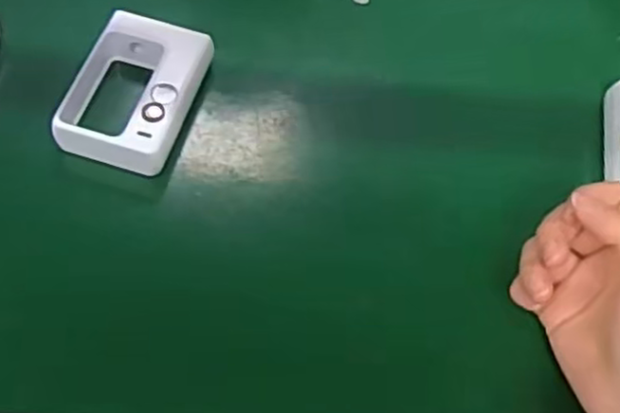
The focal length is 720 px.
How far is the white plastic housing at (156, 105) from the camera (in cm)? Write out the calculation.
Edges: (162, 21), (100, 162)
Physical span ≈ 9.3 cm
Span in pixels = sqrt((162 - 100)^2 + (162 - 21)^2) = 154 px
Distance = focal length * physical span / span in pixels = 720 * 9.3 / 154 = 43.5 cm
